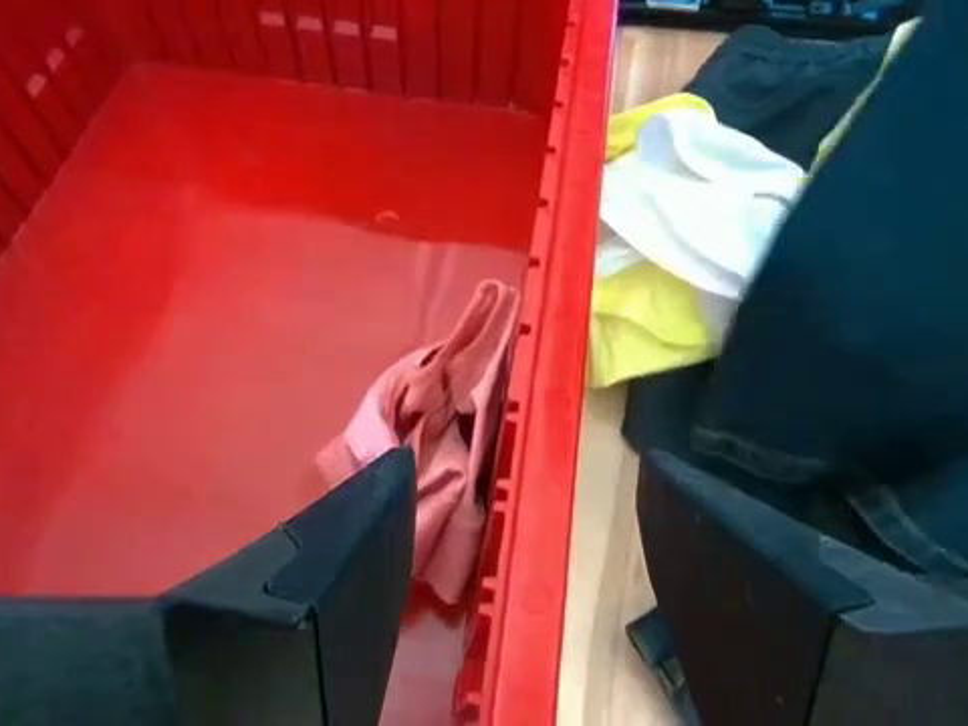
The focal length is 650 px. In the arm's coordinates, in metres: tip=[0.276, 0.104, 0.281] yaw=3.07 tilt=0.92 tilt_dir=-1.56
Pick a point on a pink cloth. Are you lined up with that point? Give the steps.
Pink cloth: at (434, 414)
Going straight down, the gripper lands at: (542, 605)
Offset right in the picture ≈ -0.049 m
Offset up in the picture ≈ 0.113 m
Picture right, in the arm's axes = (cos(yaw), sin(yaw)) = (cos(3.07), sin(3.07)) = (-0.997, 0.072)
Picture up, in the arm's axes = (-sin(yaw), cos(yaw)) = (-0.072, -0.997)
Move = offset right * picture right + offset up * picture up = -0.049 * (-0.997, 0.072) + 0.113 * (-0.072, -0.997) = (0.041, -0.116) m
Goal = tip + move = (0.276, 0.104) + (0.041, -0.116) = (0.317, -0.012) m
Distance to move = sqrt(0.041^2 + (-0.116)^2) = 0.123 m
Lined up (within 0.02 m)? 0.123 >= 0.02, so no
